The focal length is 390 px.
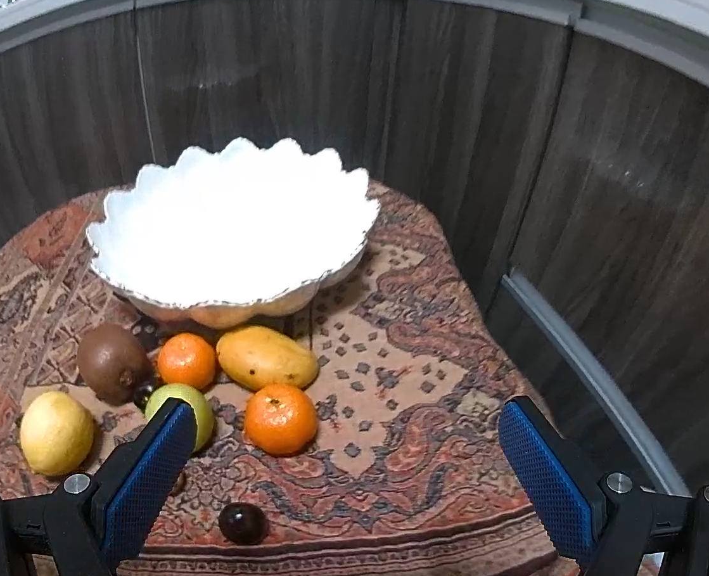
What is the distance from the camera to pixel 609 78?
0.890 ft

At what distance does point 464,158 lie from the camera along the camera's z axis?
0.519 m

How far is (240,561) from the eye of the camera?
18.4 centimetres

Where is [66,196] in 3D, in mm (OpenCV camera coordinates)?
(-521, -168, 553)

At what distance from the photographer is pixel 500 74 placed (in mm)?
400

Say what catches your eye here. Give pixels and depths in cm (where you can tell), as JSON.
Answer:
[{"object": "lemon", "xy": [55, 432], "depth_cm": 18.5}, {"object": "apple", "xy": [203, 419]}, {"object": "dark plum", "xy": [242, 522], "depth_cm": 18.7}, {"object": "mango", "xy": [266, 357], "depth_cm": 26.6}, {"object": "bowl", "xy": [239, 232], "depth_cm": 41.8}, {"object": "kiwi", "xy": [112, 362], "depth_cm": 23.8}]

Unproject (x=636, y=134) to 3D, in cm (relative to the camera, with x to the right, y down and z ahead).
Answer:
(25.6, -13.9, 26.5)

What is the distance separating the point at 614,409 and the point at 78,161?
86.2 cm

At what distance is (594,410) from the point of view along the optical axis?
1.236ft

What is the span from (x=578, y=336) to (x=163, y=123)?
26.94 inches

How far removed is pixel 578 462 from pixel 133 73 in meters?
0.686

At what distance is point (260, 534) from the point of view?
19.0cm

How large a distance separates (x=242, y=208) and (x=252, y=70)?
0.951 ft

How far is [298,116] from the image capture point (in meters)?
0.645

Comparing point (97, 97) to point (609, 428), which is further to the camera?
point (97, 97)

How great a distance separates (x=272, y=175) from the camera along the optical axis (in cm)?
45.1

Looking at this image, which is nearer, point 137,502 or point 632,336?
point 137,502

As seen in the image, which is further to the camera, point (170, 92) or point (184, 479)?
point (170, 92)
